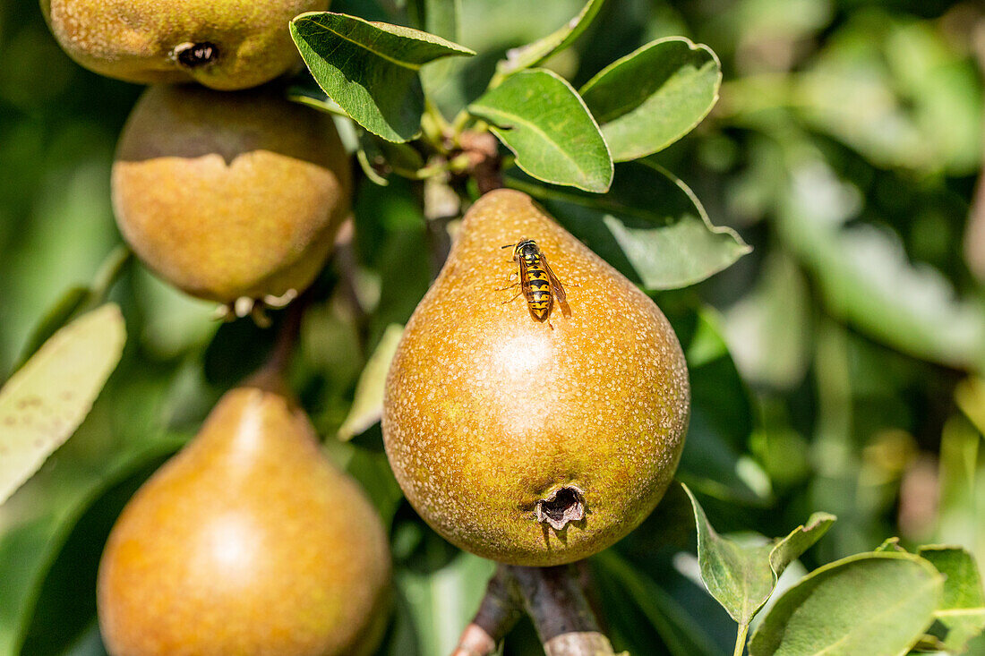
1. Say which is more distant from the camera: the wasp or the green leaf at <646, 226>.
green leaf
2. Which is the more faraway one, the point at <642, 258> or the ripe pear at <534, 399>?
point at <642, 258>
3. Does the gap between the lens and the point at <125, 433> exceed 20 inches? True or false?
false
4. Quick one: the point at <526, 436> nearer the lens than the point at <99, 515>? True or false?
true
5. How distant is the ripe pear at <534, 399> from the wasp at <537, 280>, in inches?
0.8
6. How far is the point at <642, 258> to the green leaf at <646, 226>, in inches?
0.3
